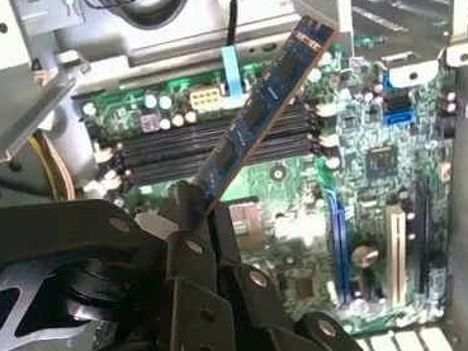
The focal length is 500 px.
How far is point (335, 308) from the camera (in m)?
0.418
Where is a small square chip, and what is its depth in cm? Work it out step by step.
Position in the image: (381, 160)
Opposite edges: (379, 147), (383, 177)
Apparent size = √((383 − 379)² + (177 − 147)²) = 30 px
True size ≈ 2.2 cm
Distance from the camera = focal length × true size ÷ apparent size = 500 × 2.2 ÷ 30 = 36.7 cm
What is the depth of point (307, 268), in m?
0.400
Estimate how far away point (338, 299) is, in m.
0.413
